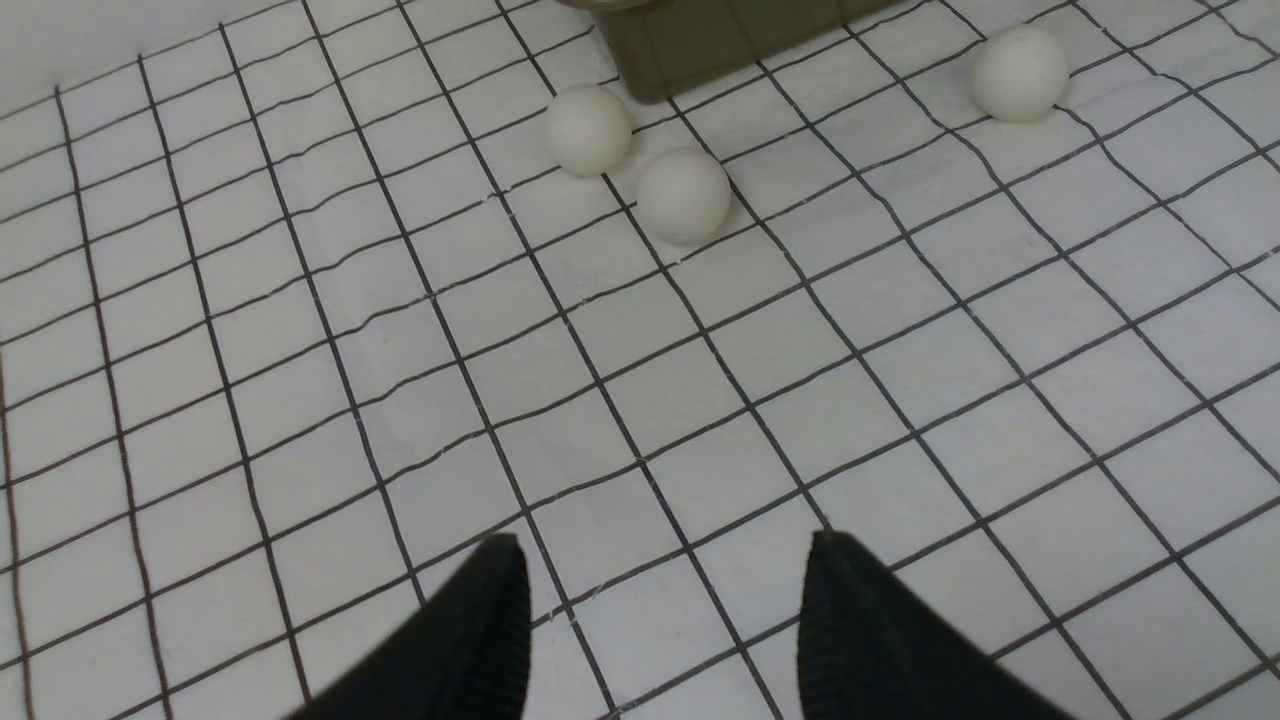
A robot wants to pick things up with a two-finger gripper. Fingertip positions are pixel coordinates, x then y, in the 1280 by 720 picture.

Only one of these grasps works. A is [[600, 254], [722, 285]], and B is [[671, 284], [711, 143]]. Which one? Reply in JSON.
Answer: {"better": "B", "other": "misses"}

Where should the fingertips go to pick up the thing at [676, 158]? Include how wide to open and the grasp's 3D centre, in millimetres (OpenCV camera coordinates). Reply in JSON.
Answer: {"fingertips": [[615, 219], [753, 200]], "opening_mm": 61, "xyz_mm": [18, -72, 398]}

